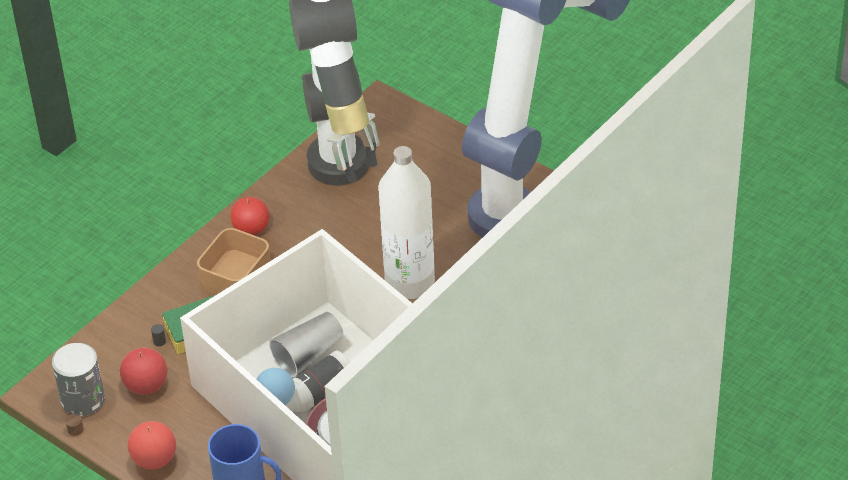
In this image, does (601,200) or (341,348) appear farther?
(341,348)

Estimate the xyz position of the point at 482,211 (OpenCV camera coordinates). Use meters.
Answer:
(0.104, -0.051, 4.040)

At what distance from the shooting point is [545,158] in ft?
17.540

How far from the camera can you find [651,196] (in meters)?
3.587

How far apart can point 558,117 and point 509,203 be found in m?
1.475

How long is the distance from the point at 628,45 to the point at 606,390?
1978 millimetres

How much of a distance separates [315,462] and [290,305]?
401 mm

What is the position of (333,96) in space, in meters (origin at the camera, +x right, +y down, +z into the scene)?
(-0.149, -0.236, 3.717)

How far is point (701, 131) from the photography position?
3.633 meters

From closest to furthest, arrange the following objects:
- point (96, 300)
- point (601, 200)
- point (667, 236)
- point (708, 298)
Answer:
point (601, 200) → point (667, 236) → point (708, 298) → point (96, 300)

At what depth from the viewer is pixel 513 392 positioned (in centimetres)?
349.1

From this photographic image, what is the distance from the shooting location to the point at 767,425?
187.24 inches

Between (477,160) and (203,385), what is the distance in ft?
2.033

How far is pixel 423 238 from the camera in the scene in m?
3.851

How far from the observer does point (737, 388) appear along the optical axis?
4830 millimetres

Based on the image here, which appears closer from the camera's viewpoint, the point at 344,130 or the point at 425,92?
the point at 344,130

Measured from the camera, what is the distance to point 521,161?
3.913 meters
